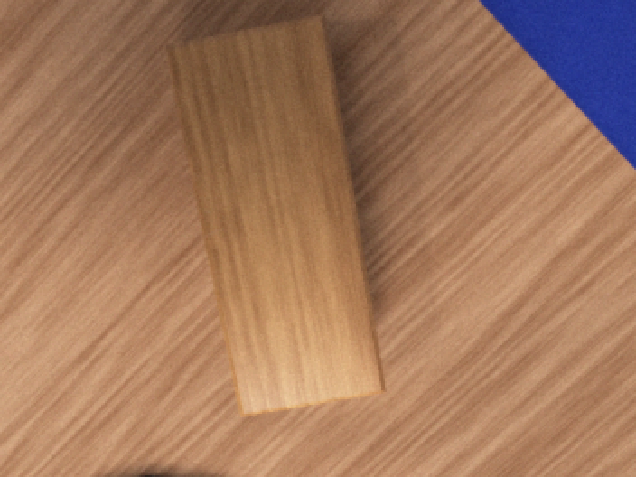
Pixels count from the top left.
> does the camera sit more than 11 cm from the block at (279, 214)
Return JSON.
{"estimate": true}
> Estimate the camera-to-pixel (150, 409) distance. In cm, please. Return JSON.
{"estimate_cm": 21.2}
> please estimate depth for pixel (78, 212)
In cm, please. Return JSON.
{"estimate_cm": 20.0}
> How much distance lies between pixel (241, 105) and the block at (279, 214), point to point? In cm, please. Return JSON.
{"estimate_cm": 2.4}
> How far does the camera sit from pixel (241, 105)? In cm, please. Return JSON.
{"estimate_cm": 16.9}
